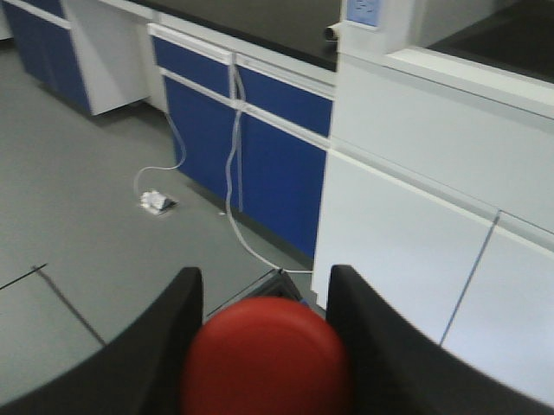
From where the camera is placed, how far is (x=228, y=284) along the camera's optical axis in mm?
1447

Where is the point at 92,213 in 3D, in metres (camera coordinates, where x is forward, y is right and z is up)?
(1.723, -0.702, -0.103)

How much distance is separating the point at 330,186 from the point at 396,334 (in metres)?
0.947

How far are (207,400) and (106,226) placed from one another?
1.699 m

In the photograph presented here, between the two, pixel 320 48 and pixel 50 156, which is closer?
pixel 320 48

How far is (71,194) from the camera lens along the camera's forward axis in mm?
1825

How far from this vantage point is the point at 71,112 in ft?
7.907

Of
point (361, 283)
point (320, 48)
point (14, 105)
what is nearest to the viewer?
point (361, 283)

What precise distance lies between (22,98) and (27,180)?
0.900 metres

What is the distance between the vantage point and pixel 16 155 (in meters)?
2.054

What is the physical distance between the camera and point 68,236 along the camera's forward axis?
5.307 feet

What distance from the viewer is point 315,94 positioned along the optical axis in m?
1.084

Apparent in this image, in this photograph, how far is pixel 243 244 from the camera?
1.594m

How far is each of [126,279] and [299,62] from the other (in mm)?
927

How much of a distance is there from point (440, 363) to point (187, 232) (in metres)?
1.617

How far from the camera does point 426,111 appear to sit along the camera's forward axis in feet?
2.524

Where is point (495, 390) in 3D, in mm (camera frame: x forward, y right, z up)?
(65, 34, -30)

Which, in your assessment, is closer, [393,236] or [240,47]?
[393,236]

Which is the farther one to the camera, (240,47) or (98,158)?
(98,158)

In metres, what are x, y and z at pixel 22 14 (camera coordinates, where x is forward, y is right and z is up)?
(2.204, -1.251, 0.896)

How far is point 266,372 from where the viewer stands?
90 mm

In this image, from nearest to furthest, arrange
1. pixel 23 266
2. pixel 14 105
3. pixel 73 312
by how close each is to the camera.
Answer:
pixel 73 312 < pixel 23 266 < pixel 14 105

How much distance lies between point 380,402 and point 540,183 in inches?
29.37
